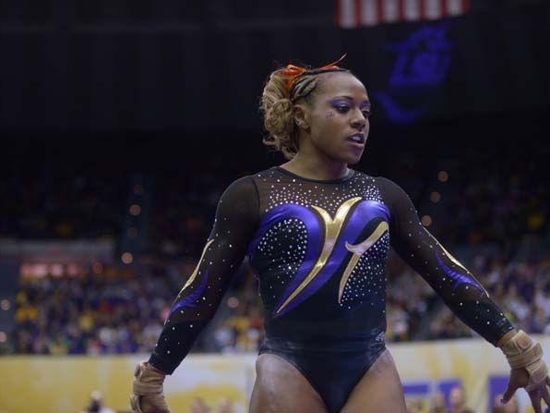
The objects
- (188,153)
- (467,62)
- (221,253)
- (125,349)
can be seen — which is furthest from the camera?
(188,153)

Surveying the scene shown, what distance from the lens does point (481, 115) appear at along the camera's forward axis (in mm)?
43755

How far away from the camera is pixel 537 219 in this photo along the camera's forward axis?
42912 millimetres

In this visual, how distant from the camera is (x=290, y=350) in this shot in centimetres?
688

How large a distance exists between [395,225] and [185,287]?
90 centimetres

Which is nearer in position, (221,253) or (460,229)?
(221,253)

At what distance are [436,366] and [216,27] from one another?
18258 mm

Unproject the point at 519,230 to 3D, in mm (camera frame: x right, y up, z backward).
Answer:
(5651, -555, -42974)

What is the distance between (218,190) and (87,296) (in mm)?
10687

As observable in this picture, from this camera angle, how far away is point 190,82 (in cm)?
4522

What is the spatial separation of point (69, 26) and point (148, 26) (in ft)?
6.13

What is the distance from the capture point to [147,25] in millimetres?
44497

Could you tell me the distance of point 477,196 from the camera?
45.8 m

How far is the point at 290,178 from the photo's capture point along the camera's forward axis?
7328 mm

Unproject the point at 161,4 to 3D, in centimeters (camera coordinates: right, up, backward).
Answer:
(-272, 483, -4437)

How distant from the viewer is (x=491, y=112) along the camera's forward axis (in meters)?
43.4

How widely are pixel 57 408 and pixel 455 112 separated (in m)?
16.0

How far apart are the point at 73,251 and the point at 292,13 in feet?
29.8

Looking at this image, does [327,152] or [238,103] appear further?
[238,103]

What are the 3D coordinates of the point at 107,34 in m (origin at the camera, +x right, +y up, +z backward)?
(-4.01, 4.11, -44.46)

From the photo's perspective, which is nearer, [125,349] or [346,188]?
[346,188]

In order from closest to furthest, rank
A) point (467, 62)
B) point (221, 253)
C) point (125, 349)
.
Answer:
point (221, 253)
point (125, 349)
point (467, 62)

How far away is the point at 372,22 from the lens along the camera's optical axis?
41596 mm
